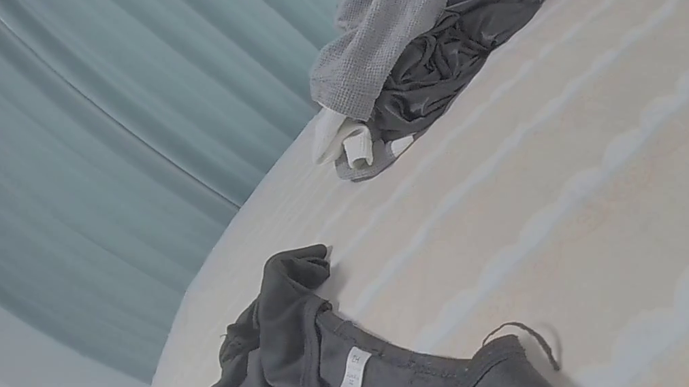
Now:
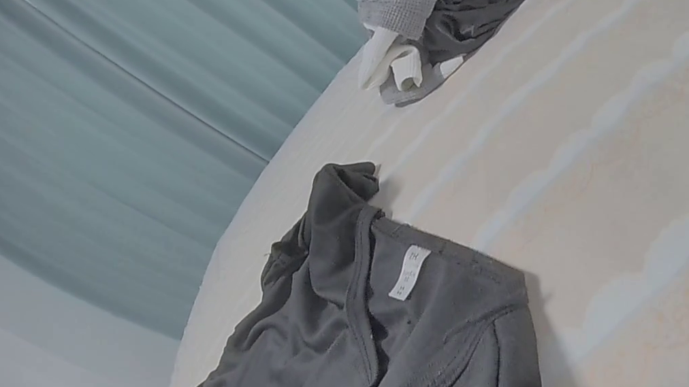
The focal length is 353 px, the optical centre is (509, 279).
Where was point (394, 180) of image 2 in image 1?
[344, 266]
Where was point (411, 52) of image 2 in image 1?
[362, 131]
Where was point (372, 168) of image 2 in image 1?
[324, 251]
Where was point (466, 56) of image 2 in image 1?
[416, 135]
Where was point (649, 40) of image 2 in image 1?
[584, 140]
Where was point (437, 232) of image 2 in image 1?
[379, 333]
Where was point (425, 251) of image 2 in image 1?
[366, 354]
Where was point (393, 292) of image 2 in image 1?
out of view
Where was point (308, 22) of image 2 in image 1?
[281, 69]
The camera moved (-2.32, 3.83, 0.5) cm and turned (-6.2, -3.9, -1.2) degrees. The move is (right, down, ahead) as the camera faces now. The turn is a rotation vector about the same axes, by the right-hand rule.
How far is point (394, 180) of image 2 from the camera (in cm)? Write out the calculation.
Match in image 1: (344, 266)
Lens distortion: too large to triangulate
Depth by eye: about 27.0 cm
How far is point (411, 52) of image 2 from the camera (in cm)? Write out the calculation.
Match in image 1: (362, 131)
Lens distortion: too large to triangulate
Depth by eye: about 29.0 cm
